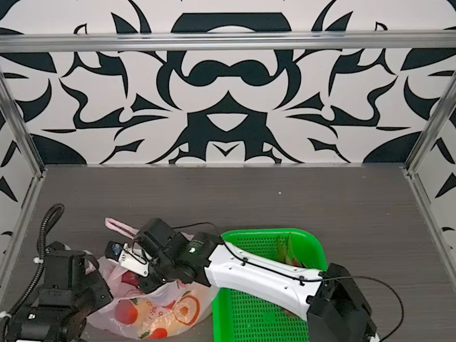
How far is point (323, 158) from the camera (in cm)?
127.5
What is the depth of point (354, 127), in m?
1.195
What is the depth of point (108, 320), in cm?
85.8
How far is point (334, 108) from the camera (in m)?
1.147
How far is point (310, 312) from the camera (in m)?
0.523
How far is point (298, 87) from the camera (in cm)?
109.0
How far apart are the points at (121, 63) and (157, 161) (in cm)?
34.1
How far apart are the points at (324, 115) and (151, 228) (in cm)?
72.1
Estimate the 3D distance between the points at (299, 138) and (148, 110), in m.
0.466
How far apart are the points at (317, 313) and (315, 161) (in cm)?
85.0
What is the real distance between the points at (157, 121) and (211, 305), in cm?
57.6
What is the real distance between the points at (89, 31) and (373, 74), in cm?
74.0
